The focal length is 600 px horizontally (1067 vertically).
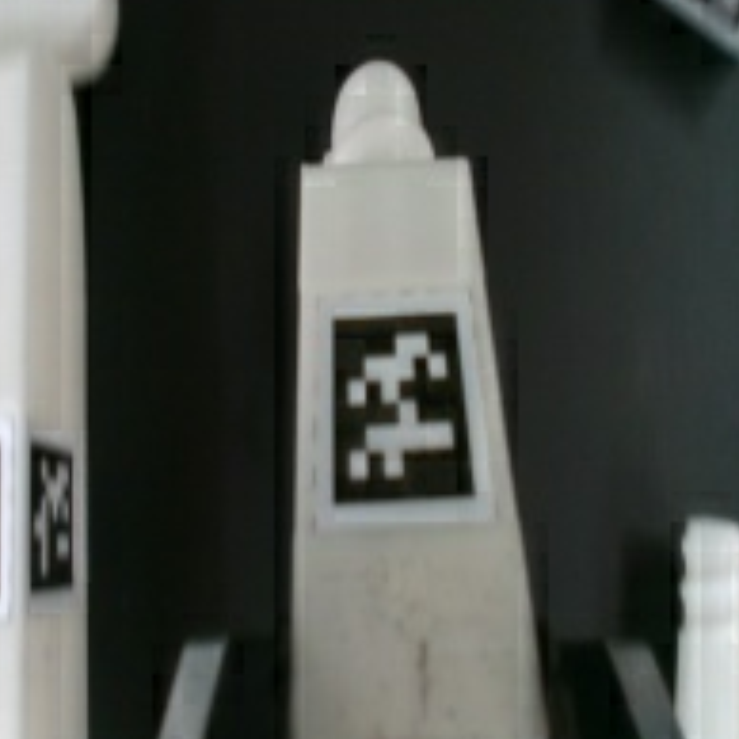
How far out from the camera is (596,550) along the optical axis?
0.160m

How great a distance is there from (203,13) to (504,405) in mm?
106

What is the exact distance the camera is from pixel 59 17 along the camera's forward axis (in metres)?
0.152

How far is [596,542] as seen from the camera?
160 millimetres

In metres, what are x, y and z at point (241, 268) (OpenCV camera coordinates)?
(-0.035, -0.016, 0.167)

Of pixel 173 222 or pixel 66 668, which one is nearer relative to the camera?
pixel 66 668

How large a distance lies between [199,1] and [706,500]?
16.1 cm

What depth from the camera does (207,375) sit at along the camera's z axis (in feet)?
0.539

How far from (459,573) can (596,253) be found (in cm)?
10.7

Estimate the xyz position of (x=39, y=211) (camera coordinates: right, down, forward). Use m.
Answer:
(-0.079, -0.021, 0.145)

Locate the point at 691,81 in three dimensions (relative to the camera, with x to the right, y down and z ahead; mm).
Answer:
(92, -46, 172)

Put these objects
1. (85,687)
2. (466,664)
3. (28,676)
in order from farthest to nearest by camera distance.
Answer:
1. (85,687)
2. (28,676)
3. (466,664)

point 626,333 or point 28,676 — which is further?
point 626,333

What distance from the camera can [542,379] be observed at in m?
0.164

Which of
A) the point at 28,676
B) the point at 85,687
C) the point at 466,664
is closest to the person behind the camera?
the point at 466,664

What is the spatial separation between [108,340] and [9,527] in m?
0.042

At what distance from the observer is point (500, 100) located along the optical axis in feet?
0.562

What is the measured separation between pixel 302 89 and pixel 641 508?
11.4 centimetres

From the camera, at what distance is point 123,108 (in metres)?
0.171

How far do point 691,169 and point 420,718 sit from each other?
5.49 inches

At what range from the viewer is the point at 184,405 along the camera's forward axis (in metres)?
0.164

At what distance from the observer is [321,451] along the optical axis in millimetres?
86
